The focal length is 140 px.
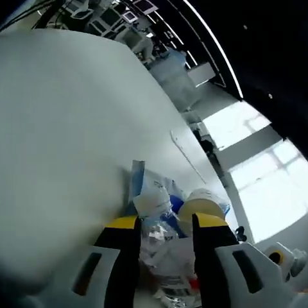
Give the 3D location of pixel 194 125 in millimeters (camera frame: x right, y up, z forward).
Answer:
(845, 597, 2762)

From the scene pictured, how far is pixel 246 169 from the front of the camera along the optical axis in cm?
243.8

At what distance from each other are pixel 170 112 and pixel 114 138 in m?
0.519

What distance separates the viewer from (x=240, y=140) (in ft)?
9.560

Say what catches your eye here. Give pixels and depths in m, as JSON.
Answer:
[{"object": "cup", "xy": [204, 202], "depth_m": 0.170}, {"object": "wide bare tabletop", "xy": [53, 142], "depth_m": 0.097}]

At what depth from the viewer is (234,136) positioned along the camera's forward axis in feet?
10.427

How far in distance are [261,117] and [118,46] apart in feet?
13.199

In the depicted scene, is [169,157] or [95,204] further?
[169,157]

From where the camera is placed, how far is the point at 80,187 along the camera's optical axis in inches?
4.07

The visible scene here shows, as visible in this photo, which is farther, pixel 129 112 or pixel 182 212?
pixel 129 112

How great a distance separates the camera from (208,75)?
443.7 cm

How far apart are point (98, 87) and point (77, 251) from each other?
230 mm

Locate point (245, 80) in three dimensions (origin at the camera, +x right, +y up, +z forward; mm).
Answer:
(2682, 2225, 2958)

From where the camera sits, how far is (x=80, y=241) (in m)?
0.077

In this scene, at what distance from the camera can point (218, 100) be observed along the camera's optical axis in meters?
4.437

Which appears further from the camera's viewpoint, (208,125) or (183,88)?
(208,125)

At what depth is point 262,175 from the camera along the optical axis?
2104mm

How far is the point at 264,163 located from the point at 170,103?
2671 millimetres
